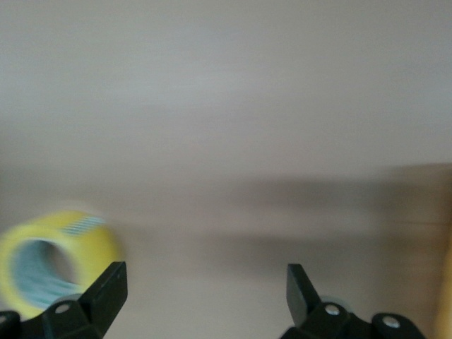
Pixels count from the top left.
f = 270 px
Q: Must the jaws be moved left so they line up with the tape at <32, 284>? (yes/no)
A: yes
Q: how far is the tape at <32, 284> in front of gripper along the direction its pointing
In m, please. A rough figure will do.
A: 0.14
